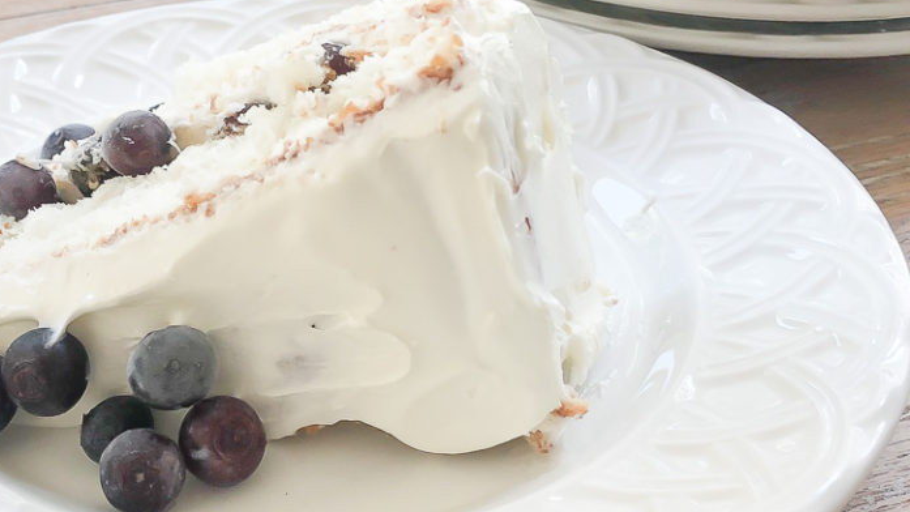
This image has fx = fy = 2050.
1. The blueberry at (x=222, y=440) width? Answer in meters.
0.016 m
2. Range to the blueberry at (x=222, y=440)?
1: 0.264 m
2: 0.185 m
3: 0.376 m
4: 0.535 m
3
